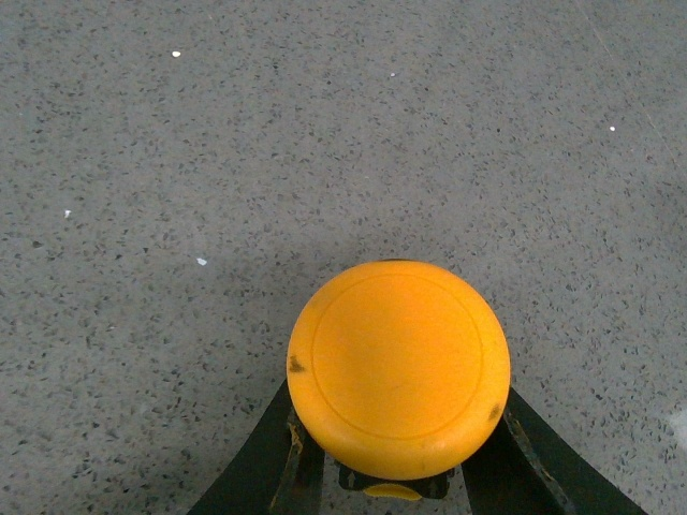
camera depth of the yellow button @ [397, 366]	3 inches
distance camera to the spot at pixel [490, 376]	3 inches
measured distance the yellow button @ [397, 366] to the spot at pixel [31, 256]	6 inches
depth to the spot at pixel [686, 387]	7 inches
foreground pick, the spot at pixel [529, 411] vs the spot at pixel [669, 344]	the spot at pixel [529, 411]
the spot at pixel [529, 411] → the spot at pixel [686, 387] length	7 inches
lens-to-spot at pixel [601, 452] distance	7 inches
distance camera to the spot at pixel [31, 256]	6 inches
